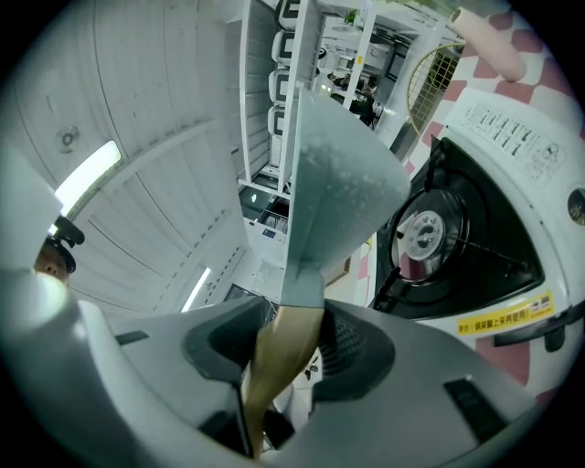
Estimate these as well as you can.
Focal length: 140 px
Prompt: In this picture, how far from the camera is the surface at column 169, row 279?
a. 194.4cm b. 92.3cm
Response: a

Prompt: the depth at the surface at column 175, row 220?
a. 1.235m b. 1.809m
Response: b

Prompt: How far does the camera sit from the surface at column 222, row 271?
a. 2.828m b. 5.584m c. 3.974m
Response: c

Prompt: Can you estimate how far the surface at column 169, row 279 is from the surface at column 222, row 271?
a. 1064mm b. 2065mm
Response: b

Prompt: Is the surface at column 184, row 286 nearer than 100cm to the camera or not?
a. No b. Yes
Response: a

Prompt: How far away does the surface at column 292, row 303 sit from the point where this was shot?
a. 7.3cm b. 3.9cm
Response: a

